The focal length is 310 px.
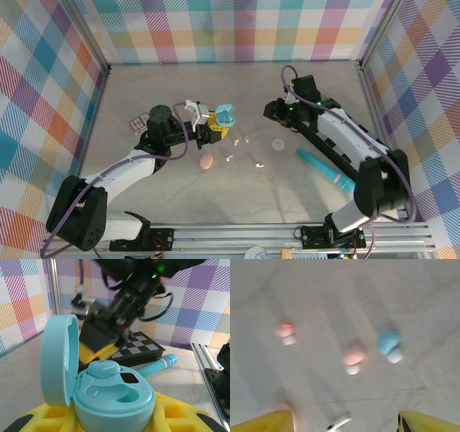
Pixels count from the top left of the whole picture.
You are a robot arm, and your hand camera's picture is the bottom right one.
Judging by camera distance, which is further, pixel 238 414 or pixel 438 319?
pixel 238 414

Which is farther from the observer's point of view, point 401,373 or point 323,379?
point 323,379

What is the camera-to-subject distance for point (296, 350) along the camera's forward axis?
0.334 meters

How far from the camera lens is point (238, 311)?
15.43 inches

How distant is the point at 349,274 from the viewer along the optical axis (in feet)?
0.900

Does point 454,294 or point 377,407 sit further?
point 377,407

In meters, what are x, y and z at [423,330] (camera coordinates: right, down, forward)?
(0.060, -0.012, 0.241)

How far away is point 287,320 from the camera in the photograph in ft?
1.102

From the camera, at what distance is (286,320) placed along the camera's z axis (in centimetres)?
33.6

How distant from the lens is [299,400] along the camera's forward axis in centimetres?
34.4

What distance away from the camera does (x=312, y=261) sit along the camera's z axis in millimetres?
299

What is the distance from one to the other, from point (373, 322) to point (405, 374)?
5.1cm

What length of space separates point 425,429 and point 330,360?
227 mm

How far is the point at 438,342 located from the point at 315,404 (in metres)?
0.151

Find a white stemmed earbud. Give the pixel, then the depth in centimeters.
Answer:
(337,428), 31.0 centimeters

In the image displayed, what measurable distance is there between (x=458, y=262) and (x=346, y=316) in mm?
110

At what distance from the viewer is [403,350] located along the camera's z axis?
25.3 centimetres

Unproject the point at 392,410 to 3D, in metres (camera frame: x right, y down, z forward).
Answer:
(0.040, 0.054, 0.271)
